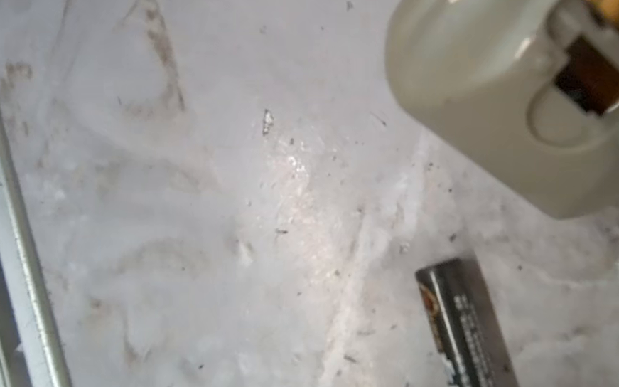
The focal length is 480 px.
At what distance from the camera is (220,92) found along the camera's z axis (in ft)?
0.427

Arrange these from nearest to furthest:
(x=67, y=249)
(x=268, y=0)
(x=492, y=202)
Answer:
1. (x=492, y=202)
2. (x=268, y=0)
3. (x=67, y=249)

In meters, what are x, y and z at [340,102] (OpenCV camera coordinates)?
(0.008, -0.020, 0.116)

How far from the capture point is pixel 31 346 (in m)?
0.151

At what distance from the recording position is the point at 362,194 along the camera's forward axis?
0.111m

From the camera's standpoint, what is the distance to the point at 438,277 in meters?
0.095

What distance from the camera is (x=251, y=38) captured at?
128 mm

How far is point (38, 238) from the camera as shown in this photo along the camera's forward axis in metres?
0.153

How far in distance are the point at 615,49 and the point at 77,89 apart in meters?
0.140

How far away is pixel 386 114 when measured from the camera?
11.0 cm

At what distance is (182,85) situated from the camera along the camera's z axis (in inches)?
5.34

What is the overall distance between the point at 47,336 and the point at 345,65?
11.0 centimetres

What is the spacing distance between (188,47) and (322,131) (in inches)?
1.78

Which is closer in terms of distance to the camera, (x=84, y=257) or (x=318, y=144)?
(x=318, y=144)

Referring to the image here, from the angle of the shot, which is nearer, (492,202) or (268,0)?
(492,202)

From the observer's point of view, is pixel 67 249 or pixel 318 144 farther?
pixel 67 249

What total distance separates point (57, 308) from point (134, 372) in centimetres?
3.1

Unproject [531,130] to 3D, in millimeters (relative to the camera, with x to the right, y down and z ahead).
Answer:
(32, -9, 66)

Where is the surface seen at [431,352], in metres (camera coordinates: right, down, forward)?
(0.027, 0.032, 0.101)

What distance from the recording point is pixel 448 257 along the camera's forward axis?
0.331 ft

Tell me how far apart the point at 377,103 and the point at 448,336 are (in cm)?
5.1

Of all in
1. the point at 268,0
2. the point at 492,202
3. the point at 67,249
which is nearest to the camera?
the point at 492,202

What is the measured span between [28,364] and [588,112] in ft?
0.515
